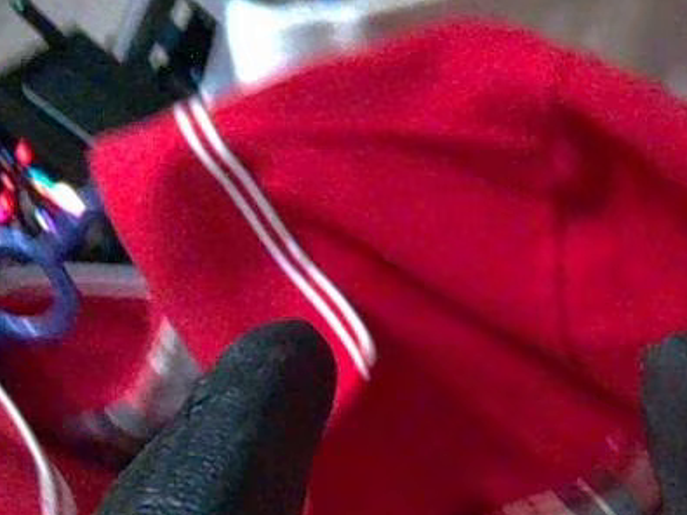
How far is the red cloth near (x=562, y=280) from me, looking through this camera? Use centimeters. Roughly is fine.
Looks like 18 cm.
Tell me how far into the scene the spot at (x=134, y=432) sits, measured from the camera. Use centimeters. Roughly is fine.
The depth is 26 cm.
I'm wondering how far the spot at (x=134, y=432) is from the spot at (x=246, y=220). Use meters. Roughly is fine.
Somewhere around 0.12 m.
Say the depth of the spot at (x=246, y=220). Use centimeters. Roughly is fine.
19 cm.
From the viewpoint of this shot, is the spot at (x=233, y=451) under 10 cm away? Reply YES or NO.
YES.
